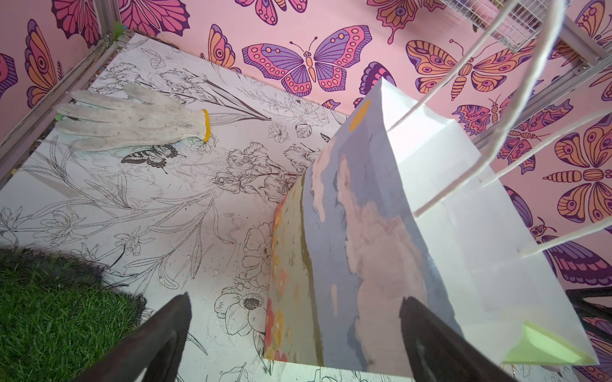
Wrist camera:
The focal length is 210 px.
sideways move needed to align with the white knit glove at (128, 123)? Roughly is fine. left by 28 centimeters
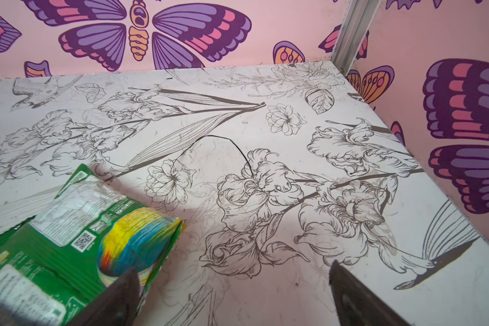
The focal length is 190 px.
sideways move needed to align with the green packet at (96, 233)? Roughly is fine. left by 10 centimeters
